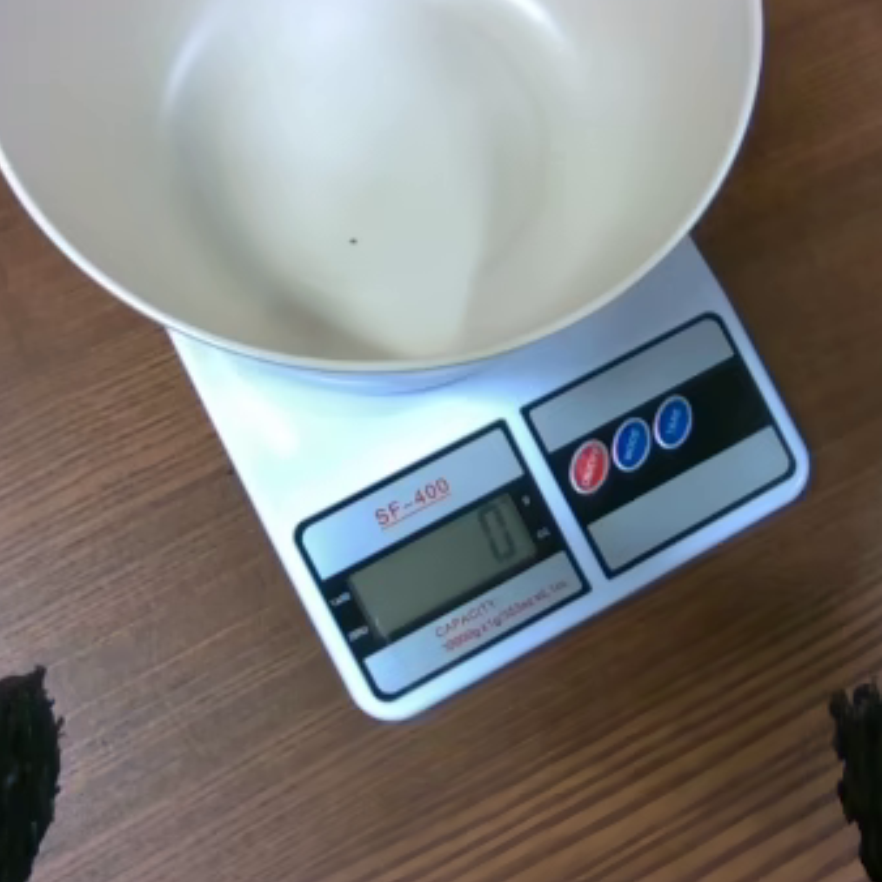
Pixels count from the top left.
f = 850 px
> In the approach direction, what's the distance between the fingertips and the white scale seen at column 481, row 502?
Around 138 mm.
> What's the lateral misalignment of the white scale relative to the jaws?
Right 4 mm.
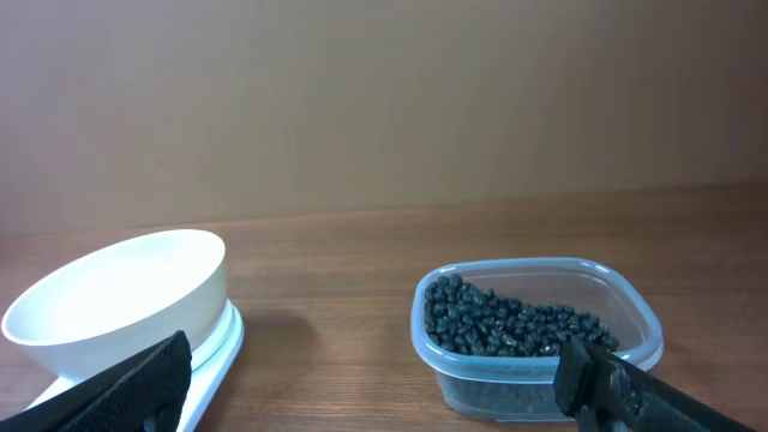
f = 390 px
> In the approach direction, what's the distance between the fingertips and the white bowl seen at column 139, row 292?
Around 258 mm.
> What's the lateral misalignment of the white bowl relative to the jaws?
Left 251 mm.
